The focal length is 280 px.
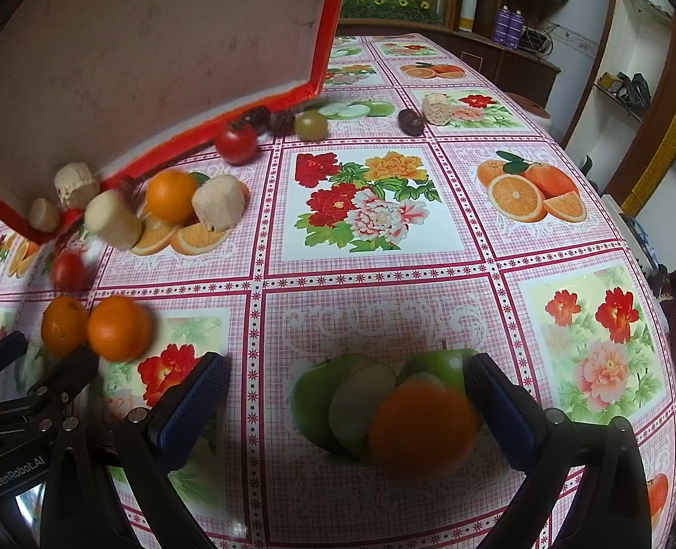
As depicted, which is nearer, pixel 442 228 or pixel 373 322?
pixel 373 322

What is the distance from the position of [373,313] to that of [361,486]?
0.245ft

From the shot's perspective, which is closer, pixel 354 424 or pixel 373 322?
pixel 354 424

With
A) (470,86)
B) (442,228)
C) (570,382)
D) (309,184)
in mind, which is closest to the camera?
(570,382)

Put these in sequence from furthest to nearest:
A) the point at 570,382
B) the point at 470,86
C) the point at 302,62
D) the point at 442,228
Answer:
the point at 470,86, the point at 302,62, the point at 442,228, the point at 570,382

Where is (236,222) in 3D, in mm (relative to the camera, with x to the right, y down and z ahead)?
(-58, -30, 153)

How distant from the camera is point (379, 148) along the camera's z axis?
7.57 inches

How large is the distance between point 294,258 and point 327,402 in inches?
2.84

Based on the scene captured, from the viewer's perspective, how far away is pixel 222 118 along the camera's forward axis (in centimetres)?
19.8

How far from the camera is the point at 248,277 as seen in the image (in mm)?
136

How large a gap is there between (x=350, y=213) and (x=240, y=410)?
0.12 m

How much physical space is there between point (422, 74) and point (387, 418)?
371mm

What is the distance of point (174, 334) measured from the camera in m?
0.12

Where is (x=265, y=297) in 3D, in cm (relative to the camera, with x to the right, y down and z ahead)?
(-3.4, 1.1, 13.0)

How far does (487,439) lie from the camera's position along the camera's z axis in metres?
0.09

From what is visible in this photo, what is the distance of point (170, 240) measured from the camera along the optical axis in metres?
0.15

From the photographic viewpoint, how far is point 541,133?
193 millimetres

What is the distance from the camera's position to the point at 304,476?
0.286 ft

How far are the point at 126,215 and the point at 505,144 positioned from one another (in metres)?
0.28

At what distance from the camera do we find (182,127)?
0.19m

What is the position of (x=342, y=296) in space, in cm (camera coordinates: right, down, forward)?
(0.2, 1.0, 12.9)

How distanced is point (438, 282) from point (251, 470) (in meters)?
0.12

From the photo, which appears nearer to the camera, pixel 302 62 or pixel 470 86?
pixel 302 62
